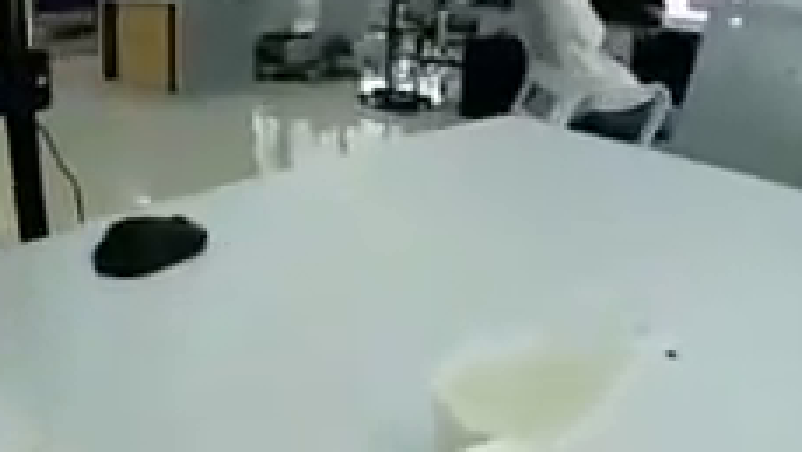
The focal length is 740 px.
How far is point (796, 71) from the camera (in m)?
1.111
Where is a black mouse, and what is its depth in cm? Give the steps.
Position in the image: (138, 247)
Opposite edges: (95, 249), (204, 242)
Apparent size = sqrt((204 - 95)**2 + (249 - 242)**2) = 109 px
Physical size ~ 9.2 cm
Distance = focal length * physical size / apparent size = 740 * 9.2 / 109 = 62.5 cm
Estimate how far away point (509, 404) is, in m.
0.288
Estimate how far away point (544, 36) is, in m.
2.233
